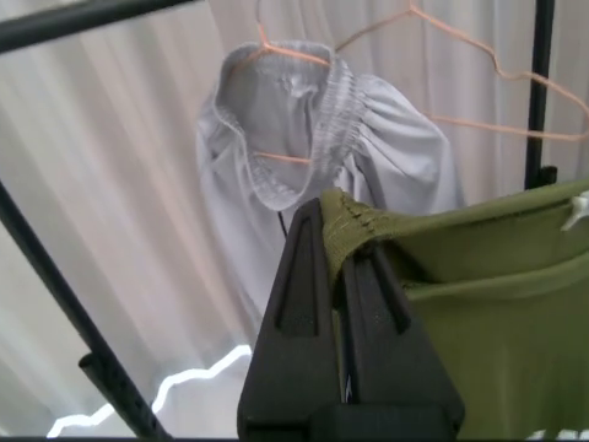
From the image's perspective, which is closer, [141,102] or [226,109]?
[226,109]

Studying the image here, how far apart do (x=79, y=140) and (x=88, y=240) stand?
0.278 meters

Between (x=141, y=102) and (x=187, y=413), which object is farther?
(x=187, y=413)

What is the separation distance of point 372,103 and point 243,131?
186mm

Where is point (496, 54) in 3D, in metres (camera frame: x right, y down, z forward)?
(0.630, -0.518, 1.241)

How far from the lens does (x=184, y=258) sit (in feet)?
3.957

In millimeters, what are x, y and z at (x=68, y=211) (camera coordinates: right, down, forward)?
(-594, -24, 1034)

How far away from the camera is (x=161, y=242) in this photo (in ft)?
3.796

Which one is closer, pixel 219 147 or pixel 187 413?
pixel 219 147

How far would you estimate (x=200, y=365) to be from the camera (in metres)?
1.370

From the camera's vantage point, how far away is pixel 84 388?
1272 mm

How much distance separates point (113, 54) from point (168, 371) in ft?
3.256

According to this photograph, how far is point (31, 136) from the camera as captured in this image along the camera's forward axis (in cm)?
93.3

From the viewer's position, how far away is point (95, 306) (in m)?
1.144

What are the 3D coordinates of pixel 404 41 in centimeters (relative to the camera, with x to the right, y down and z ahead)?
(31.1, -50.8, 112.6)

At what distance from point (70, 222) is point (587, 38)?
5.586ft

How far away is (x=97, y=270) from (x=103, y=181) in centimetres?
27.0

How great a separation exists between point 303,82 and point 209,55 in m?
0.669

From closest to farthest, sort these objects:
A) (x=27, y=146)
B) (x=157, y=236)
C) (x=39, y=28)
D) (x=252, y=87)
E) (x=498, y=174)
(x=39, y=28), (x=252, y=87), (x=27, y=146), (x=157, y=236), (x=498, y=174)

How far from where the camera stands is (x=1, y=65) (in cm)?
85.2

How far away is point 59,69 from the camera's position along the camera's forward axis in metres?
0.896

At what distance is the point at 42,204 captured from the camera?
100.1cm

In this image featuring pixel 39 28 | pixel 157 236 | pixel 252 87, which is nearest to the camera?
pixel 39 28
